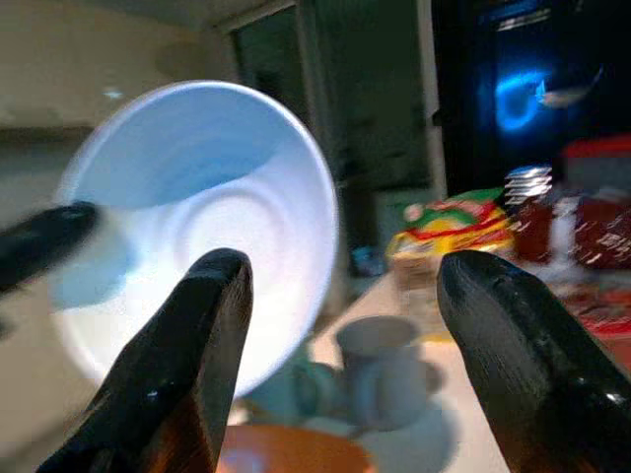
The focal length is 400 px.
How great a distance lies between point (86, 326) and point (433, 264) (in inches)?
15.19

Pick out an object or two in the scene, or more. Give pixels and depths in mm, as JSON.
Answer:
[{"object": "pale green cup", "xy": [296, 389], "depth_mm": 375}, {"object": "whitish mug", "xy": [380, 375], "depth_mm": 351}]

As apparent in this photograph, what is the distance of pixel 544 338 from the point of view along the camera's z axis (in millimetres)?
62

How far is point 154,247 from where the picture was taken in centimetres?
24.7

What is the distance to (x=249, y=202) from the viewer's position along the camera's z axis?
242mm

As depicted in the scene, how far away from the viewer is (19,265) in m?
0.198

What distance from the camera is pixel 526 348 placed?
0.063 metres

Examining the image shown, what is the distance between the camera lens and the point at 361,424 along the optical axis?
37.9 centimetres

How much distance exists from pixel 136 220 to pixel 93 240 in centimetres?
2.6

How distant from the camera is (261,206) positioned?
0.238 meters

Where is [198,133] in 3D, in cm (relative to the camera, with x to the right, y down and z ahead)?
(-6.7, -5.7, 23.3)

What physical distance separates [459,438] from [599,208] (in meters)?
0.266

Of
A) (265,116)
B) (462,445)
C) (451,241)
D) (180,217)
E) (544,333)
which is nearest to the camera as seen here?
(544,333)

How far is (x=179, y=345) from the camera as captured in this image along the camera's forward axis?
0.062 metres

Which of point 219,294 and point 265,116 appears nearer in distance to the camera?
point 219,294

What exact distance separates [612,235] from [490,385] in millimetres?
406

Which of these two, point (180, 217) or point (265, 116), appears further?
point (180, 217)

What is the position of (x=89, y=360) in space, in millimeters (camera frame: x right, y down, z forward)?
(-118, 67, 210)
